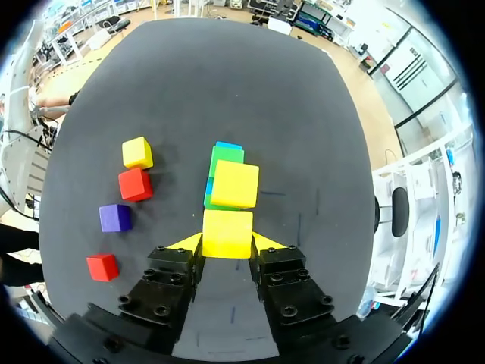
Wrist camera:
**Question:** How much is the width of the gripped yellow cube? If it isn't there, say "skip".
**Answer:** 3.2 cm

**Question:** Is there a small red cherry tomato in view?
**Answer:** no

